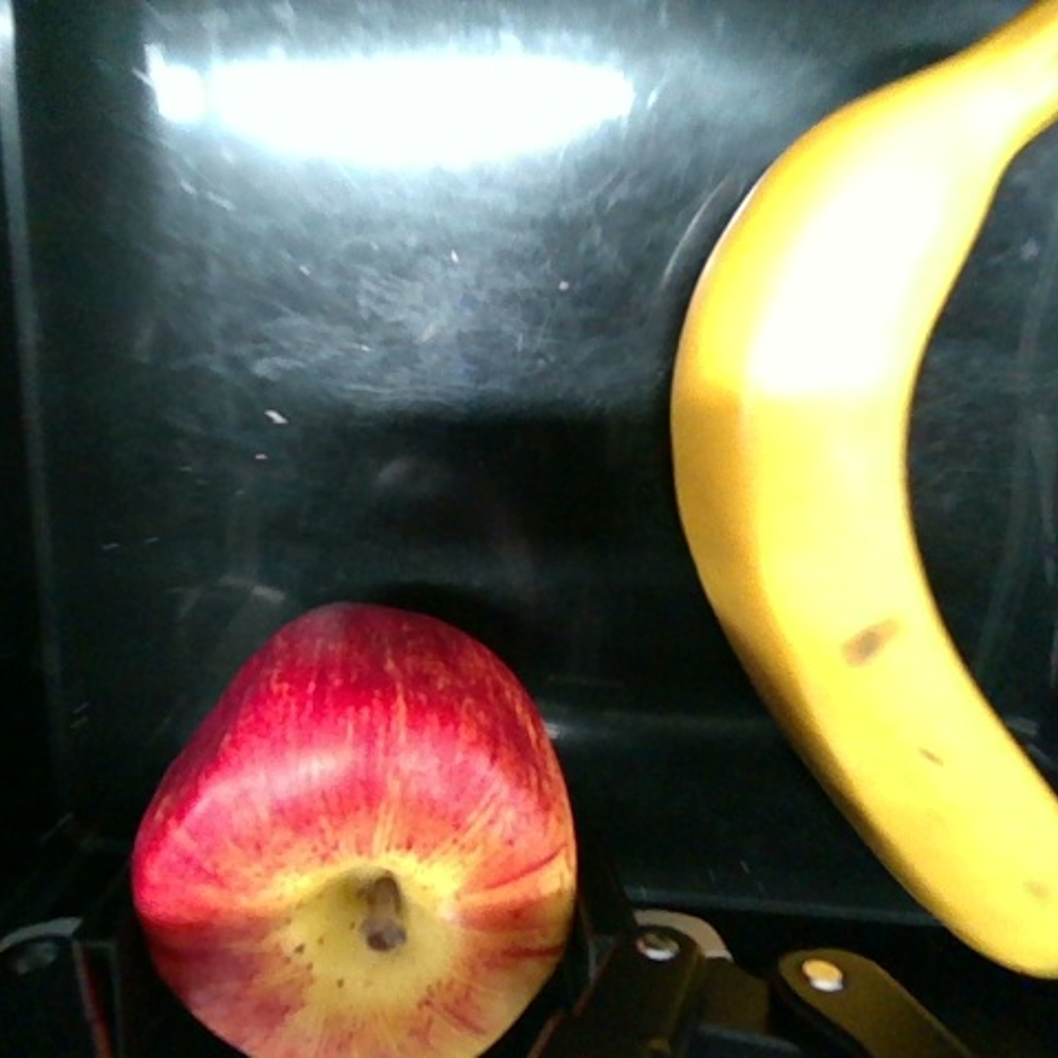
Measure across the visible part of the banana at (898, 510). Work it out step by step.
True size ≈ 15.1 cm
Edges: (897, 877), (901, 81)
Apparent size = √((901 − 897)² + (877 − 81)²) = 796 px
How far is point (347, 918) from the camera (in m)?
0.132
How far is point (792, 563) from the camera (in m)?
0.151
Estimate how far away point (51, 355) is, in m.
0.182
